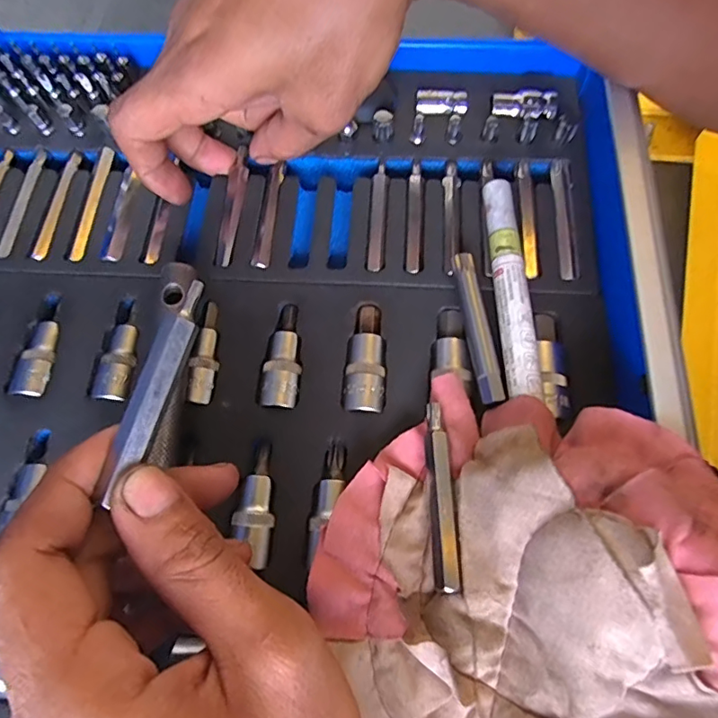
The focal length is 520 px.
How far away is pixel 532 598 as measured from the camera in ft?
0.587

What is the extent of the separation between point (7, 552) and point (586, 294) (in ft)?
0.814

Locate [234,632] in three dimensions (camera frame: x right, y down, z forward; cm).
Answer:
(-3.4, 7.5, 14.5)

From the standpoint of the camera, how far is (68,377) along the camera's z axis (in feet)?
0.831

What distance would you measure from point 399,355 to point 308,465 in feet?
0.217

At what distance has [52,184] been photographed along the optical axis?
0.966 feet

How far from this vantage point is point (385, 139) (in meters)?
0.289

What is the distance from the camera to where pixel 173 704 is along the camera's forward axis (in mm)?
127

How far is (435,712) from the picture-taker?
185 mm

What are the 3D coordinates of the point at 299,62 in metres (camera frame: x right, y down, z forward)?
(-0.024, -0.118, 0.207)

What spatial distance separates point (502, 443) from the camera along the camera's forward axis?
20.8 cm

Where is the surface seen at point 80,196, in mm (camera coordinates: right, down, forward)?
(-152, -89, 289)

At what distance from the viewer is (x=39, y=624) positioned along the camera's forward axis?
0.126 m

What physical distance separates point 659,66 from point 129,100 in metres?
0.239

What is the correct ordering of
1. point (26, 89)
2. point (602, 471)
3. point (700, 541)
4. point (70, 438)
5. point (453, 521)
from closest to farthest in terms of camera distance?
point (700, 541), point (602, 471), point (453, 521), point (70, 438), point (26, 89)

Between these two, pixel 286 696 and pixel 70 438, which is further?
pixel 70 438

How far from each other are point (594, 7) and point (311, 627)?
10.16 inches

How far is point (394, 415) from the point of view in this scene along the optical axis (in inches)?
9.33

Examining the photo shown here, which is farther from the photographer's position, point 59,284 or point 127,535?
point 59,284

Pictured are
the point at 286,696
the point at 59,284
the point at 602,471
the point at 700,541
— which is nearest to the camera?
the point at 286,696

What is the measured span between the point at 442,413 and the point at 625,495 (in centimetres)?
7.9
